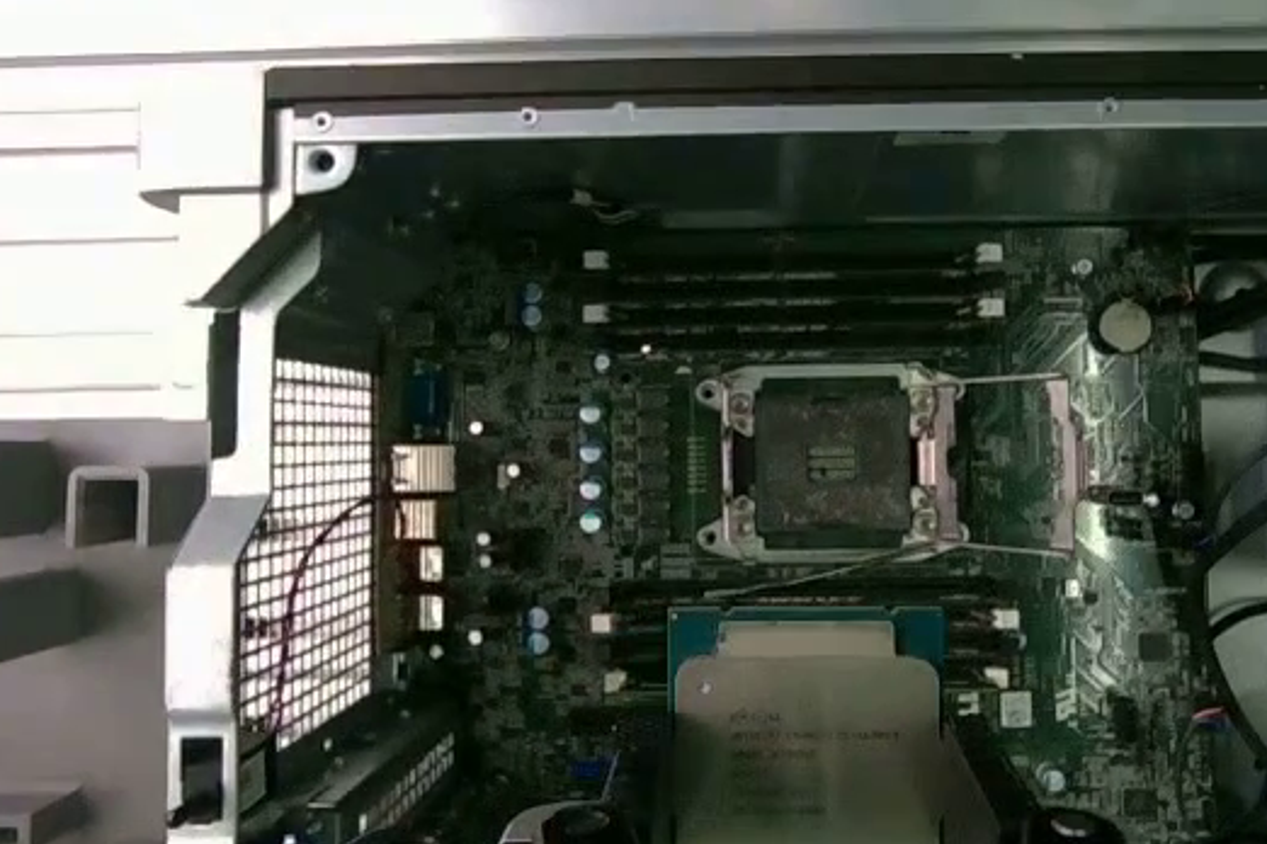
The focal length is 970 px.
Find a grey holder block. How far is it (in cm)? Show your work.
Location: (18, 471)
Edge pixels: (21, 442), (21, 534)
Span in pixels = 534 - 442 = 92 px
Physical span ~ 3.6 cm
Depth = focal length * physical span / span in pixels = 970 * 3.6 / 92 = 38.0 cm
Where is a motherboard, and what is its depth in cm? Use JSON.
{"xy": [891, 418], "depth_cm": 36.8}
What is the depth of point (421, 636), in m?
0.357
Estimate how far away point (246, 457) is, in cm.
23.9
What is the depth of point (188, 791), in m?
0.219
